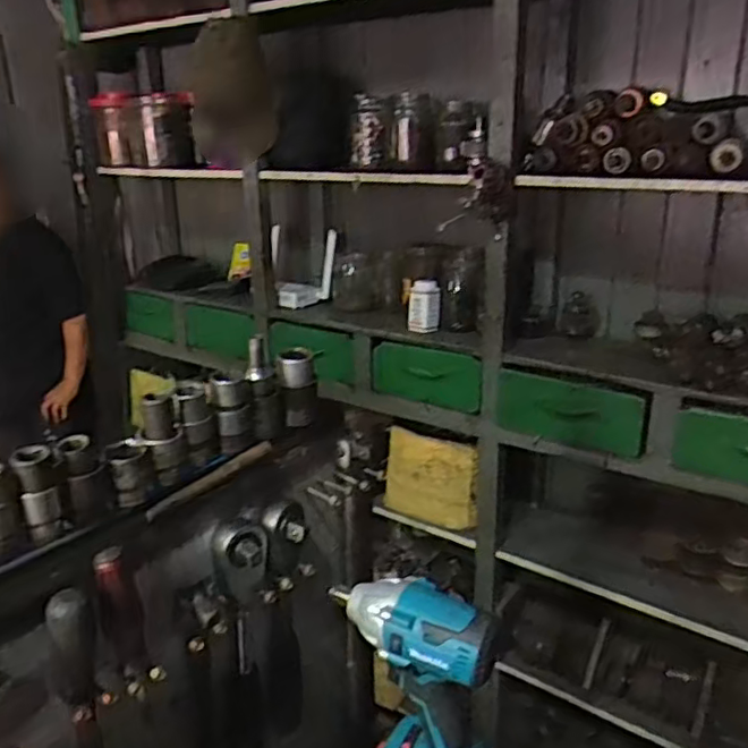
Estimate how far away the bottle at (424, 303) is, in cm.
145.2
